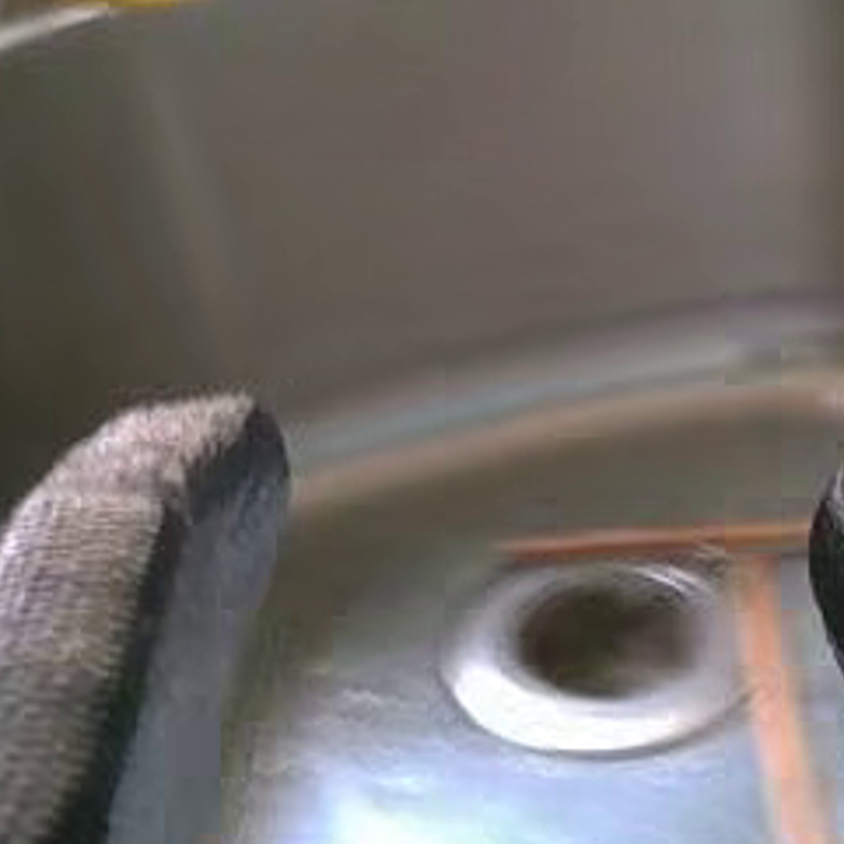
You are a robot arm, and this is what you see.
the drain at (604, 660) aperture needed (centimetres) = 9
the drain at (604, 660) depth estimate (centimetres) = 45
